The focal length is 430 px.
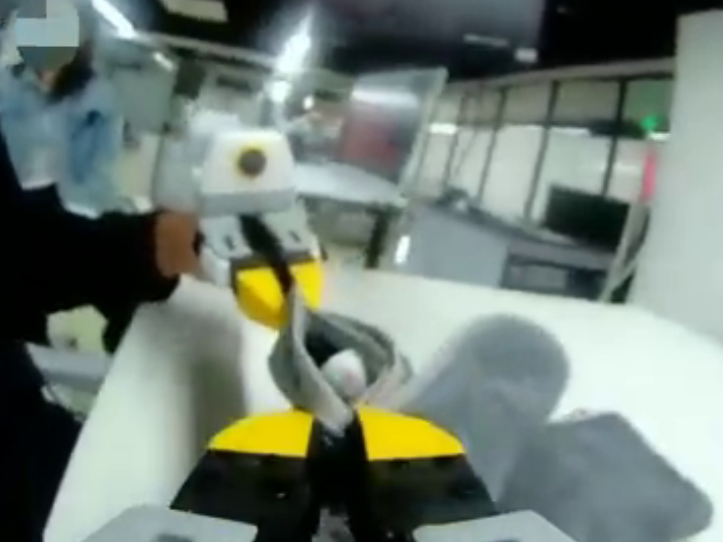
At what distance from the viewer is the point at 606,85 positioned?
3.442 m

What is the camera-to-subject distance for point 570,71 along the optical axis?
3.788m

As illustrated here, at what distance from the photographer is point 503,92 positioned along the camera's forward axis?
4890mm

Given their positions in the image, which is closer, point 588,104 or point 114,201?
point 114,201

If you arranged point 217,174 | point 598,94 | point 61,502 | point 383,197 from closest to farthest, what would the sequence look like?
point 61,502 < point 217,174 < point 383,197 < point 598,94

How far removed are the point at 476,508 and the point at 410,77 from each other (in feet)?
2.639

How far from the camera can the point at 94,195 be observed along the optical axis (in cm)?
96.3

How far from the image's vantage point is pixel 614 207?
10.483 feet

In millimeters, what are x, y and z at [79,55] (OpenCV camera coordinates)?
(-742, -552, 845)

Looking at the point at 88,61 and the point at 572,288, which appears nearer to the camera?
the point at 88,61

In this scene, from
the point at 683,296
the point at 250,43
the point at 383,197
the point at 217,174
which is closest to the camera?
the point at 217,174

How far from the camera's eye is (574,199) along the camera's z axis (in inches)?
146.62

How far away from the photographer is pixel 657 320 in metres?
0.936

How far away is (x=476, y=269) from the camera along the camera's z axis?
94.90 inches

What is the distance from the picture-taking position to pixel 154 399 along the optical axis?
10.32 inches

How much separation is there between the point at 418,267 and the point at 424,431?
9.232 feet

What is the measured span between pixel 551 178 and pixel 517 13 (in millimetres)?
3965

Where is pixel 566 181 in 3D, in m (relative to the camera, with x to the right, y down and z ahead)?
(2.088, -0.848, 3.932)

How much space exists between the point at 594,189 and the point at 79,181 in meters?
4.008

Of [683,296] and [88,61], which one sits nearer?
[88,61]

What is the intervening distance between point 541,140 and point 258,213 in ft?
15.254

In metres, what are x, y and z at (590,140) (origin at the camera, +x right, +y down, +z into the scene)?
(2.287, -1.204, 3.662)

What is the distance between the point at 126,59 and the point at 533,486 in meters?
5.508
